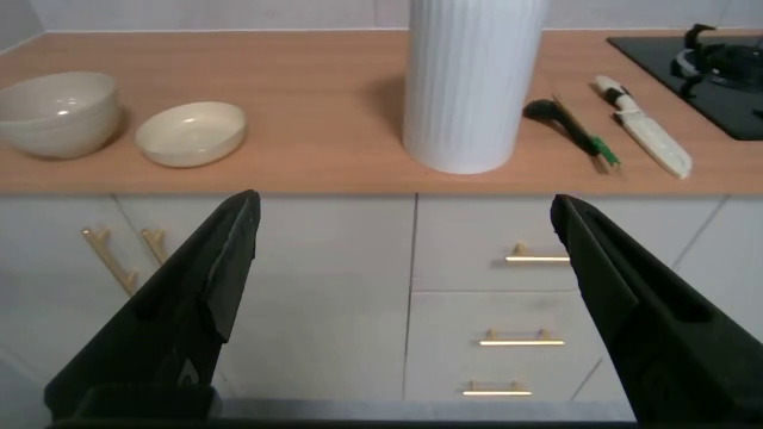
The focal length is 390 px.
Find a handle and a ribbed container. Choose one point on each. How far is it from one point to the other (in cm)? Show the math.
Handle: at (97, 238), depth ≈ 53.3 cm
Ribbed container: at (475, 36), depth ≈ 36.4 cm
Offset across the image ≈ 52.0 cm
Depth offset = 53.3 - 36.4 = 16.9 cm
Distance = √(offset across the image² + depth offset²) = √(52.0² + 16.9²) = 54.7 cm
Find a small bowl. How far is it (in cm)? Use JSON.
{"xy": [192, 135], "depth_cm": 53.9}
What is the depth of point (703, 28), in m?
0.738
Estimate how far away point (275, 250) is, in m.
0.568
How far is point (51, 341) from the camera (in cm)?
78.6
